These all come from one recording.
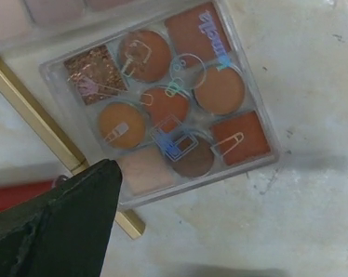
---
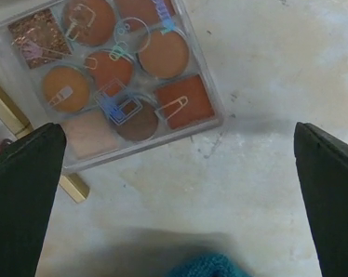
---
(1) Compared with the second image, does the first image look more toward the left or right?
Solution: left
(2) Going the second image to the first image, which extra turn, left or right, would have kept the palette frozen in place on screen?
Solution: right
